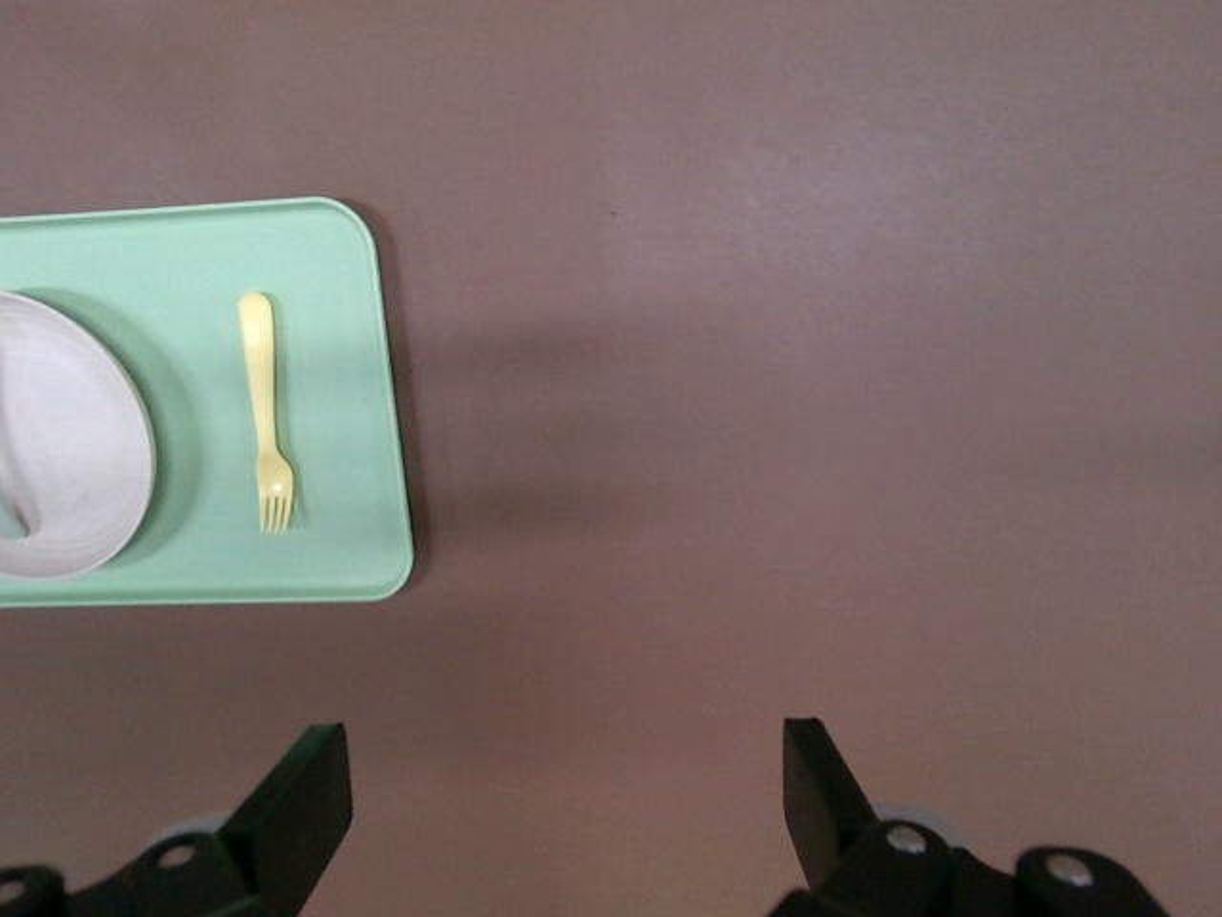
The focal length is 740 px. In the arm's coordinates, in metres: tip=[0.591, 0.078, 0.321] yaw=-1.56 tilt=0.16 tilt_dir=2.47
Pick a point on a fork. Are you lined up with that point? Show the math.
Fork: at (273, 472)
Where the gripper would land: (644, 435)
Error right in the picture ≈ -0.249 m
Error up in the picture ≈ -0.026 m
Picture right, in the arm's axes = (cos(yaw), sin(yaw)) = (cos(-1.56), sin(-1.56)) = (0.011, -1.000)
Picture up, in the arm's axes = (-sin(yaw), cos(yaw)) = (1.000, 0.011)
Move = error right × picture right + error up × picture up = -0.249 × (0.011, -1.000) + (-0.026) × (1.000, 0.011) = (-0.029, 0.249) m
Target = tip + move = (0.591, 0.078) + (-0.029, 0.249) = (0.562, 0.327) m
Length of the move = √((-0.029)² + 0.249²) = 0.251 m
Lined up (within 0.02 m)? 0.251 ≥ 0.02, so no
